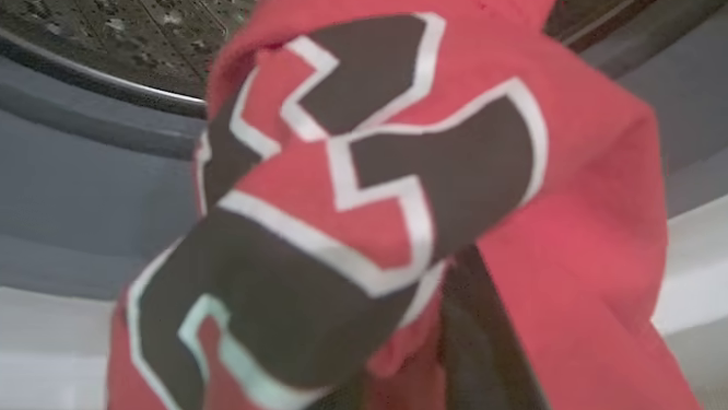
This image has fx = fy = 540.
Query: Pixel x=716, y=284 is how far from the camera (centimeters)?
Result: About 23.0 cm
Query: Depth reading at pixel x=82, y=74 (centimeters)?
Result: About 23.5 cm
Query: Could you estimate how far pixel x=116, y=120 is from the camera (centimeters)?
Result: About 23.3 cm
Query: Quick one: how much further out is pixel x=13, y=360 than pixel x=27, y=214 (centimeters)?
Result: About 5.9 cm
